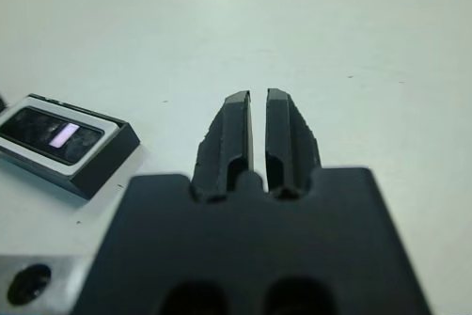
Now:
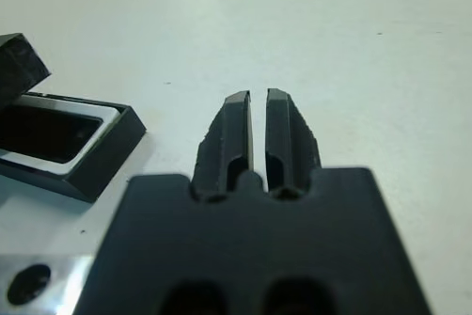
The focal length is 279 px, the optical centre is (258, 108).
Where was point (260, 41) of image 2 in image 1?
[251, 71]
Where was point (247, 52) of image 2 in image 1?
[238, 80]
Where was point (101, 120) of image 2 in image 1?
[102, 132]
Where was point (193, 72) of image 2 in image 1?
[188, 93]
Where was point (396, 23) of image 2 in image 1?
[371, 68]
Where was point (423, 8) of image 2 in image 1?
[399, 57]
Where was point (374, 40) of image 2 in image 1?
[348, 83]
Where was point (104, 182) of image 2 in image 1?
[100, 184]
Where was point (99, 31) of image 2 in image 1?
[114, 42]
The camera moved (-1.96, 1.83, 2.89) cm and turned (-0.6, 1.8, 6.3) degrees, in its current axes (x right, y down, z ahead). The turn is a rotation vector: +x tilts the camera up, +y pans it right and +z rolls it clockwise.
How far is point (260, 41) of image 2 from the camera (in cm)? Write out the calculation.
Match in image 1: (251, 71)
Lens distortion: small
Corrected for the turn = (251, 71) rotated by (0.6, -1.8, -6.3) degrees = (238, 69)
Shift in y = 69 - 41 = 28 px
Pixels from centre = 69 - 108 = -39 px
Depth = (focal length * move down - pixels from centre * move ahead) / shift = (279 * 1.83 - (-39) * 2.89) / 28 = (510.57 - (-112.71)) / 28 = 623.28 / 28 = 22.3 cm
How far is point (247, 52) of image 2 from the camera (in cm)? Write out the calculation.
Match in image 1: (238, 80)
Lens distortion: small
Corrected for the turn = (238, 80) rotated by (0.6, -1.8, -6.3) degrees = (226, 80)
Shift in y = 80 - 52 = 28 px
Pixels from centre = 80 - 108 = -28 px
Depth = (focal length * move down - pixels from centre * move ahead) / shift = (279 * 1.83 - (-28) * 2.89) / 28 = (510.57 - (-80.92)) / 28 = 591.49 / 28 = 21.1 cm
